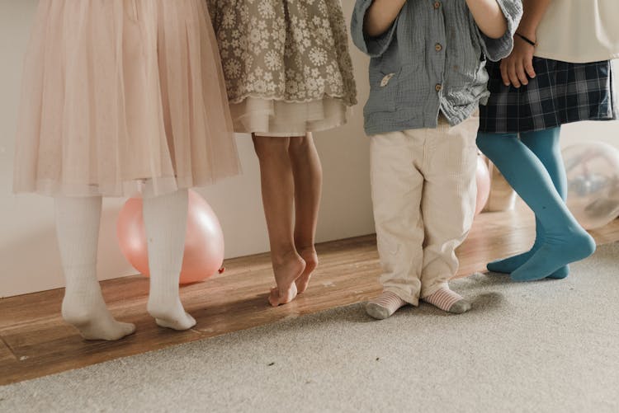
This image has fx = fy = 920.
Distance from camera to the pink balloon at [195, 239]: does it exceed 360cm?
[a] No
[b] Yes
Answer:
[a]
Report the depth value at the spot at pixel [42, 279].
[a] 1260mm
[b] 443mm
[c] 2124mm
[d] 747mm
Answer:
[c]
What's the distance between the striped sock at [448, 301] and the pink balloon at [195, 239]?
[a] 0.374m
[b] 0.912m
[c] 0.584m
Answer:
[c]
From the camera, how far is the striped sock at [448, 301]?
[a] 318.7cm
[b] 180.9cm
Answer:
[b]
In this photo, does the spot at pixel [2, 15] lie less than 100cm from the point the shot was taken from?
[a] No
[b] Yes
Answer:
[a]
